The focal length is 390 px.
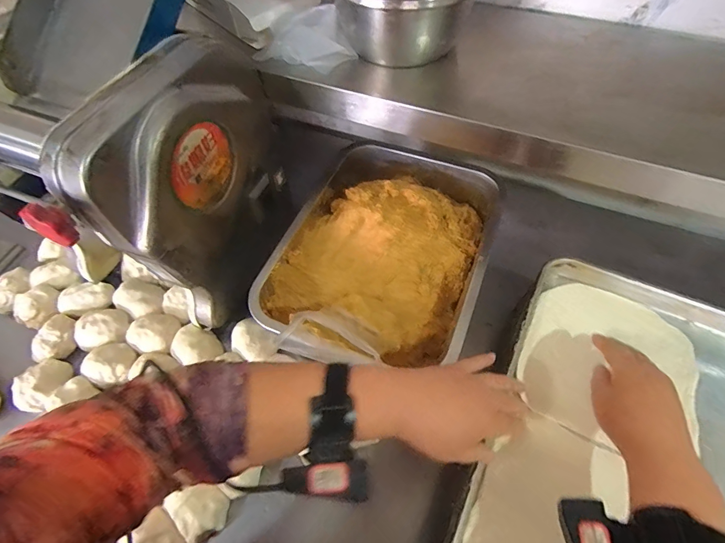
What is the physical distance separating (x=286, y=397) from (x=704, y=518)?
30.4 cm

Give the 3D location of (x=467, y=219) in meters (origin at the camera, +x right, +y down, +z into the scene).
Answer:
(0.160, -0.080, 0.595)

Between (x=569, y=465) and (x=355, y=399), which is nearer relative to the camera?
(x=355, y=399)

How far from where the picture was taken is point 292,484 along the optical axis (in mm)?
309

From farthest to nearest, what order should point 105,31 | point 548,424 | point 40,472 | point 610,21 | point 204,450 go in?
point 610,21, point 105,31, point 548,424, point 204,450, point 40,472

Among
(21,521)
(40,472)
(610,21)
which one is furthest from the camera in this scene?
(610,21)

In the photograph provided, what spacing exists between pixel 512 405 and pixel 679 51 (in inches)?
19.40

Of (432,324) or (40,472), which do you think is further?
(432,324)

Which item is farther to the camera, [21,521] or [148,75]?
[148,75]

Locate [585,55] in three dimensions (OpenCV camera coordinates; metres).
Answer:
(0.278, -0.269, 0.485)

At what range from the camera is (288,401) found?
0.306 metres

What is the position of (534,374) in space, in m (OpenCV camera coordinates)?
(0.197, 0.118, 0.446)

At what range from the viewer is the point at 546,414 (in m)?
0.421

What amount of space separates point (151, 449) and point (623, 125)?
0.543 m

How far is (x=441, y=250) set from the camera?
21.80 inches

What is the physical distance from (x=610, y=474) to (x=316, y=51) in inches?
22.55

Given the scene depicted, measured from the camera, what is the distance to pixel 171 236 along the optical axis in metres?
0.407

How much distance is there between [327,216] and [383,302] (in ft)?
0.529

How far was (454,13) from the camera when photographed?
0.442 meters

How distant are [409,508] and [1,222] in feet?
3.183

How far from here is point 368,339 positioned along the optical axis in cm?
47.9

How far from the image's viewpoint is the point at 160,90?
1.198 feet

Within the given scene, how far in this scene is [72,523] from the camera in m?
0.219
